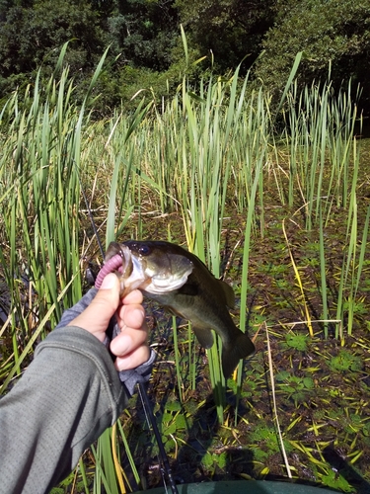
How wide is the largemouth bass where the fingers would close on it (inches)?
=> around 2.5 inches
The largemouth bass — depth (inches)?
=> around 29.7 inches
